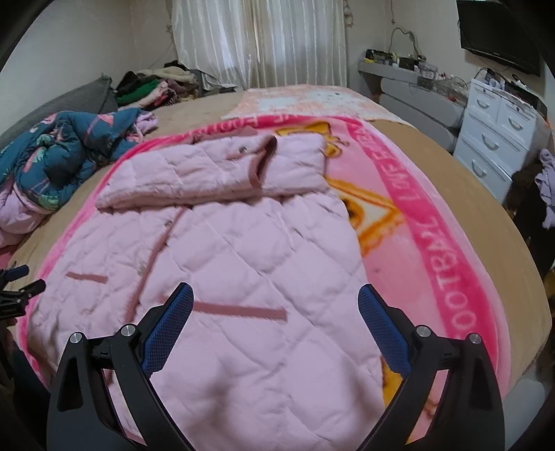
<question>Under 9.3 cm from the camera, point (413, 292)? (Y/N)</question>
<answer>N.</answer>
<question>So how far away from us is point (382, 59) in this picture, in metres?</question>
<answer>It's about 1.742 m away.</answer>
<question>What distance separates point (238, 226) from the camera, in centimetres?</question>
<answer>The depth is 28.7 cm.</answer>
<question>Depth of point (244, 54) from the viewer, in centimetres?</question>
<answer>188.7 cm.</answer>
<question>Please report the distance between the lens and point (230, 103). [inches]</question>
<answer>It's about 42.9 in away.</answer>
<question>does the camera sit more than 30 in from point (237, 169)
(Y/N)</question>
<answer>N.</answer>
